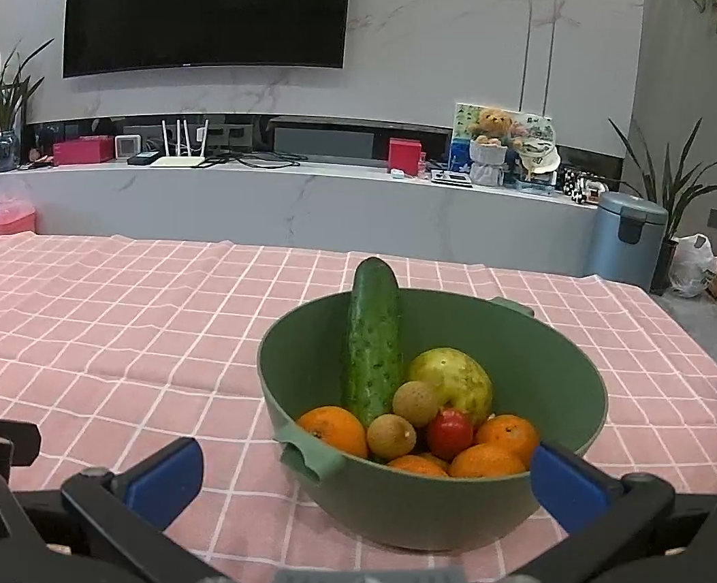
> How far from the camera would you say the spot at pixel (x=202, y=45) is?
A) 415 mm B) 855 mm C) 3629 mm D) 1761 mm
D)
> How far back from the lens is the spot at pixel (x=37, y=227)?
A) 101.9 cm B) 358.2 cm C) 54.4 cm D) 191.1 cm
D)
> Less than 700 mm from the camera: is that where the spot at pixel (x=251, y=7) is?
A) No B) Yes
A)
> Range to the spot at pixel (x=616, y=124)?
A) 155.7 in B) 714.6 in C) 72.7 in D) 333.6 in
C)
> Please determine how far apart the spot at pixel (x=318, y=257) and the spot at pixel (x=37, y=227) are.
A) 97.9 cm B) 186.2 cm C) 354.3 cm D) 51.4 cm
B)
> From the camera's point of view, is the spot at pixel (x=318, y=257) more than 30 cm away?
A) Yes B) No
A)
